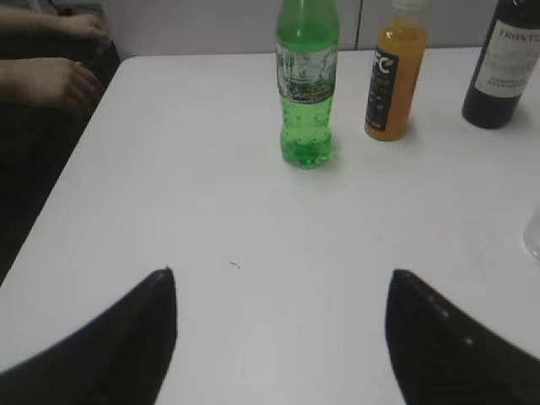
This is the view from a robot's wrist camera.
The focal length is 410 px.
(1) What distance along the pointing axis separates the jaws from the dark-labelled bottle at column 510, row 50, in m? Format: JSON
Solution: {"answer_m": 0.349}
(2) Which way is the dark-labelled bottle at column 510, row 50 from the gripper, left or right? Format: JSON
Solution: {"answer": "right"}
